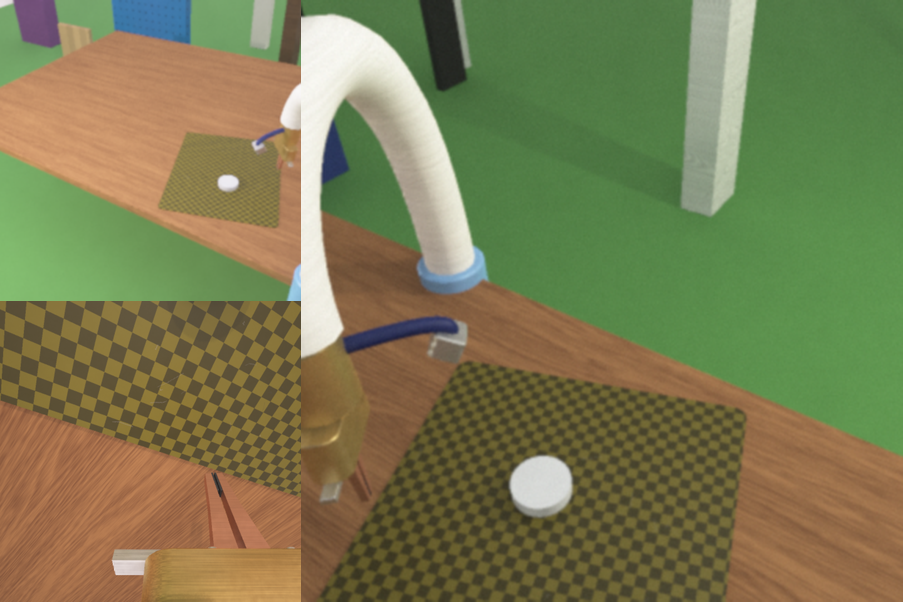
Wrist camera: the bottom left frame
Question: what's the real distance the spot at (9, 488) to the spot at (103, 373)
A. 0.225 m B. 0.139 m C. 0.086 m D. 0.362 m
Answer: B. 0.139 m

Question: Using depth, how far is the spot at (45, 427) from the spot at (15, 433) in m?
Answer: 0.024 m

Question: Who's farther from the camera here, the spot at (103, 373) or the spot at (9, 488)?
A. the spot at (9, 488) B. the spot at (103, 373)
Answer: A. the spot at (9, 488)

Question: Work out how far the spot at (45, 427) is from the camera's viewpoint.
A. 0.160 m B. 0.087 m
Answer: A. 0.160 m

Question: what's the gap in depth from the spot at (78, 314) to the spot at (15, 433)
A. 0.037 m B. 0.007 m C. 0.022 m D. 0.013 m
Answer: A. 0.037 m

